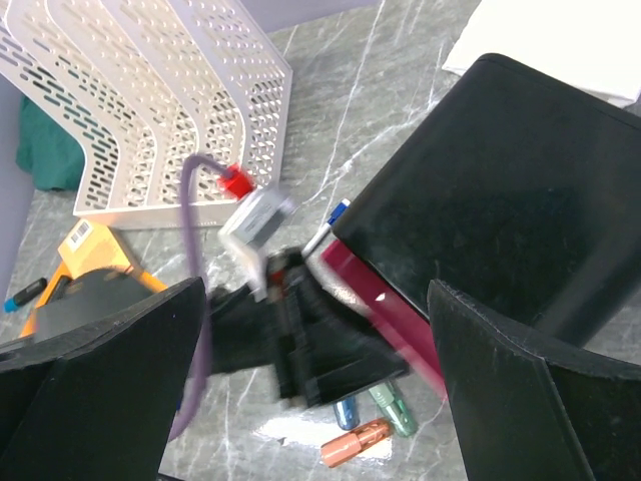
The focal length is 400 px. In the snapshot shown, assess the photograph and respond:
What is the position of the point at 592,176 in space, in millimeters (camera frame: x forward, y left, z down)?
(256, -173, -41)

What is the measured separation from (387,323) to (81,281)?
214mm

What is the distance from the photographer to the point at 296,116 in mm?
604

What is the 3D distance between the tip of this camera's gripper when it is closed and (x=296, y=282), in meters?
0.112

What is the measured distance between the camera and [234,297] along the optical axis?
283 millimetres

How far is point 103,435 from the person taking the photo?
85 millimetres

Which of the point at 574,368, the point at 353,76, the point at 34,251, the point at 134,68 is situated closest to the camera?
the point at 574,368

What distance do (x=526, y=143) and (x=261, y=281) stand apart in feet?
0.684

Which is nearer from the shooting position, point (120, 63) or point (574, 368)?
point (574, 368)

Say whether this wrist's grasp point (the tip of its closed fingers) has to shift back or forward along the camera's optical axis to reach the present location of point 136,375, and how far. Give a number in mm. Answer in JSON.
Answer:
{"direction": "back", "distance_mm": 51}

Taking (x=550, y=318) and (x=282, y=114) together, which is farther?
(x=282, y=114)

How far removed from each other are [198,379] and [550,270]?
0.803 ft

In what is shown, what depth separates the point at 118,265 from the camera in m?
0.647

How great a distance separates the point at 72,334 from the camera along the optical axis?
0.092 m

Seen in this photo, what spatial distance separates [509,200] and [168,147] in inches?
23.91

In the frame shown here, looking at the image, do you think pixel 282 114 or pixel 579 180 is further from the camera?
pixel 282 114

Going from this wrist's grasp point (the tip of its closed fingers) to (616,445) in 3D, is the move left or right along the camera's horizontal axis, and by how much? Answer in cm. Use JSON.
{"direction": "right", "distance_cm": 4.6}

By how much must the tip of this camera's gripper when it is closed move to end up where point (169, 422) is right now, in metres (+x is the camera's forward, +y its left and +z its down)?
(-0.031, 0.043, 0.037)

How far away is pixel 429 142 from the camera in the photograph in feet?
1.003

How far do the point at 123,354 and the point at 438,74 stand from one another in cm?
53.5

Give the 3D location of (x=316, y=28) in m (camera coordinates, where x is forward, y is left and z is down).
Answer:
(0.636, 0.018, -0.341)

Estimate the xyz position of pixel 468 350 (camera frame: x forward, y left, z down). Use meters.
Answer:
(0.105, -0.038, 0.030)

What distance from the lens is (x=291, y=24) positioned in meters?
0.660

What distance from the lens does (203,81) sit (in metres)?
0.648

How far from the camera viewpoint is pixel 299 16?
0.644 m

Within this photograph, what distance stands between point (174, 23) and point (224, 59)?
123mm

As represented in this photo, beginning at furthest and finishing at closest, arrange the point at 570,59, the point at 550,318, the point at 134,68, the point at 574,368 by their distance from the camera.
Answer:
the point at 134,68 → the point at 570,59 → the point at 550,318 → the point at 574,368
